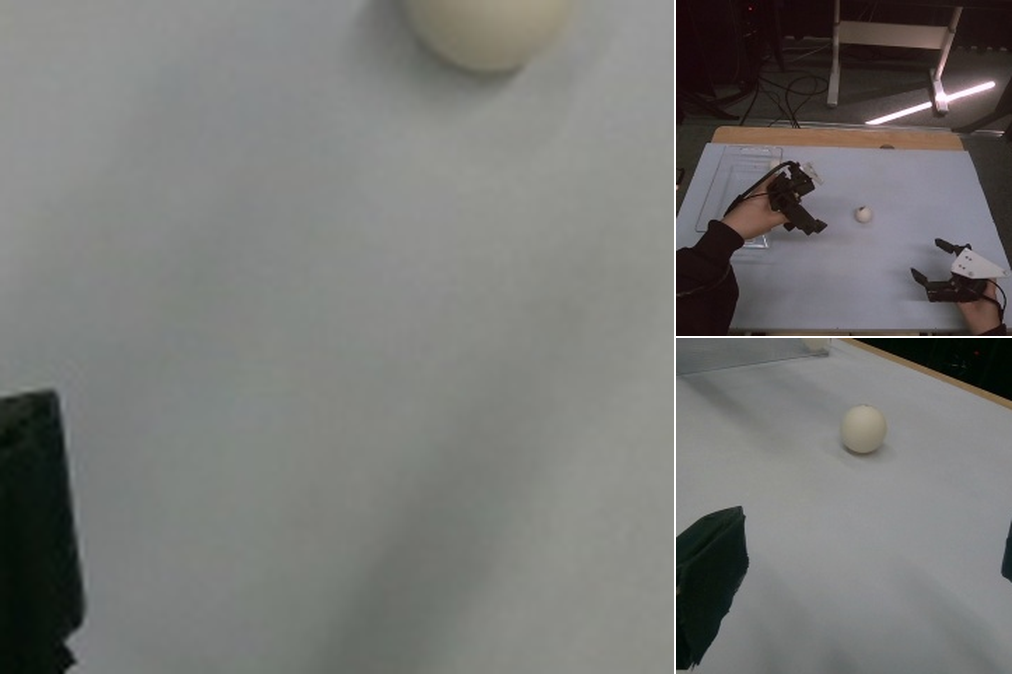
The surface at (445,112) is how far from the camera? Use inches.
9.9 inches
Please tell me the depth of the surface at (523,278) as seen from the camera. Use inches.
9.4 inches
Camera distance of the surface at (538,463)? Use inches.
8.9 inches
Give me the depth of the surface at (335,426). Use inches.
9.2 inches
I need to know: is the surface at (210,523) over 4 inches from the camera?
Yes
Estimate the camera's range to the surface at (307,237). Use inches.
9.6 inches
Could you estimate how far the surface at (546,468) is from the camera? Use inches.
8.9 inches
